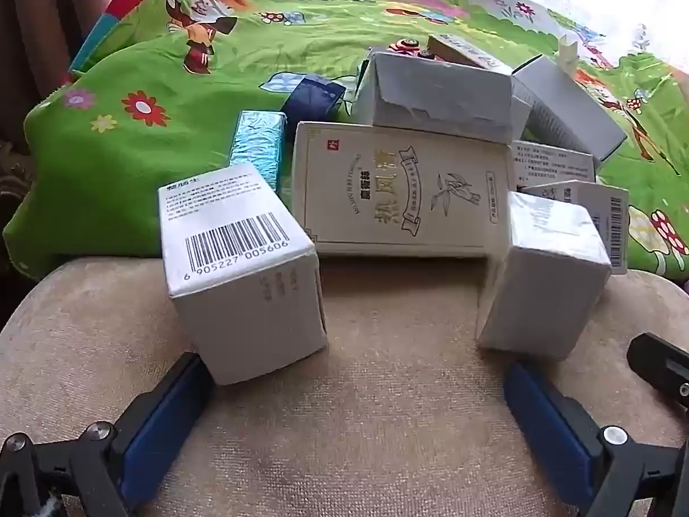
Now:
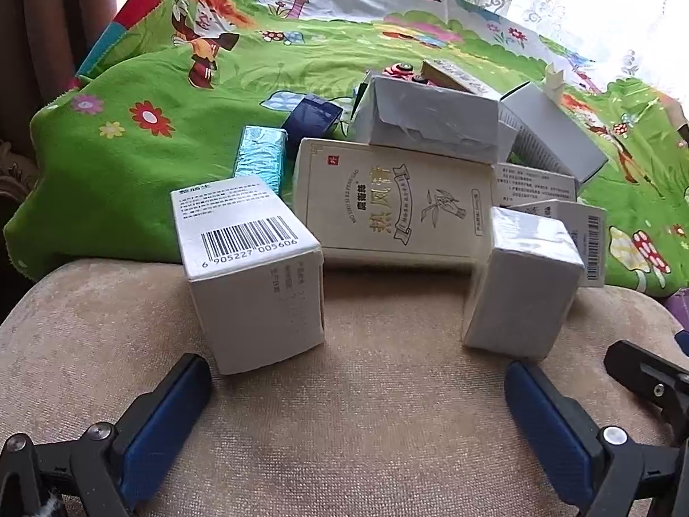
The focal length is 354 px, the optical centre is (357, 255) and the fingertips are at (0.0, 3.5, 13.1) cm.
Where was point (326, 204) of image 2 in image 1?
[326, 194]
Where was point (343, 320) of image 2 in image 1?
[348, 318]
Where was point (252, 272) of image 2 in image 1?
[239, 282]
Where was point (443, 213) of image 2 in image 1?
[456, 199]
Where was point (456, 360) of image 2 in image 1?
[470, 362]
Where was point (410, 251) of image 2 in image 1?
[420, 243]
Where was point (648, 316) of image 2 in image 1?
[669, 303]
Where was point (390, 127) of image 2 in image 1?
[394, 108]
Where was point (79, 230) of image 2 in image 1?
[75, 230]
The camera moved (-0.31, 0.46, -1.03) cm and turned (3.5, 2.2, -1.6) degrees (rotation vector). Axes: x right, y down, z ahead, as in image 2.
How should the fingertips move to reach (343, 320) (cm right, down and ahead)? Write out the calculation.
Match in image 1: (348, 318)
Lens distortion: small
Without the rotation = (348, 318) rotated by (-3.5, -2.2, 1.6) degrees = (332, 340)
Parallax in y = 340 - 320 = 20 px
Pixels from centre = 340 - 255 = 85 px
Depth = (focal length * move down - pixels from centre * move ahead) / parallax = (354 * 0.46 - 85 * (-1.03)) / 20 = (162.84 - (-87.55)) / 20 = 250.39 / 20 = 12.5 cm
Right of the camera = (x - centre x) * depth / focal length = (343 - 357) * 12.5 / 354 = -0.5 cm
Down from the camera = (y - centre y) * depth / focal length = (320 - 255) * 12.5 / 354 = 2.3 cm
Offset = (right, down, depth) - fingertips = (-0.5, 2.3, 12.5) - (0.0, 3.5, 13.1) = (-0.5, -1.2, -0.6) cm
Between the fingers? maybe
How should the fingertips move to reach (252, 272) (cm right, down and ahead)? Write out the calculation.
Match in image 1: (239, 282)
Lens distortion: small
Without the rotation = (239, 282) rotated by (-3.5, -2.2, 1.6) degrees = (222, 301)
Parallax in x = 222 - 252 = -30 px
Pixels from centre = 222 - 357 = -135 px
Depth = (focal length * move right - pixels from centre * move ahead) / parallax = (354 * (-0.31) - (-135) * (-1.03)) / (-30) = (-109.74 - 139.05) / (-30) = -248.79 / (-30) = 8.3 cm
Right of the camera = (x - centre x) * depth / focal length = (252 - 357) * 8.3 / 354 = -2.5 cm
Down from the camera = (y - centre y) * depth / focal length = (272 - 255) * 8.3 / 354 = 0.4 cm
Offset = (right, down, depth) - fingertips = (-2.5, 0.4, 8.3) - (0.0, 3.5, 13.1) = (-2.5, -3.1, -4.8) cm
Between the fingers? no
